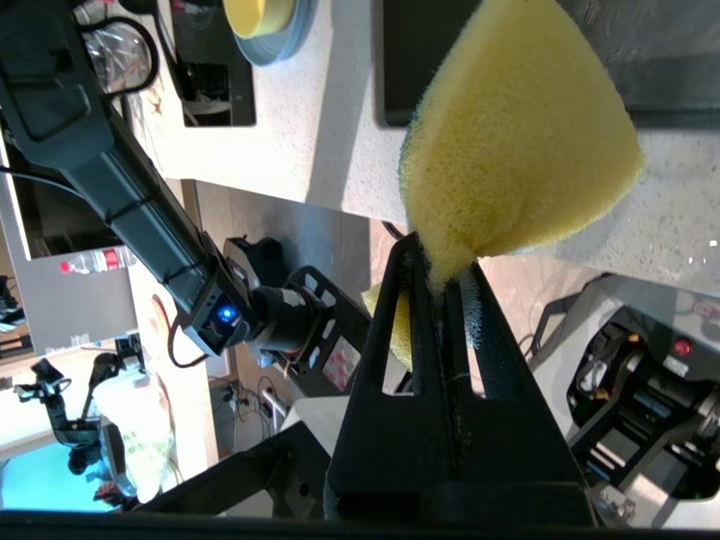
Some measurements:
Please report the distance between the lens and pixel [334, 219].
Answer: Approx. 215cm.
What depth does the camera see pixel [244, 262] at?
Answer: Approx. 242cm.
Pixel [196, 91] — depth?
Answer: Approx. 90cm.
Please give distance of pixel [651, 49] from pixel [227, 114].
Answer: Approx. 65cm.
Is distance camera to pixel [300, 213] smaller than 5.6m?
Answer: Yes.
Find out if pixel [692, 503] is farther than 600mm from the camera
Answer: Yes.
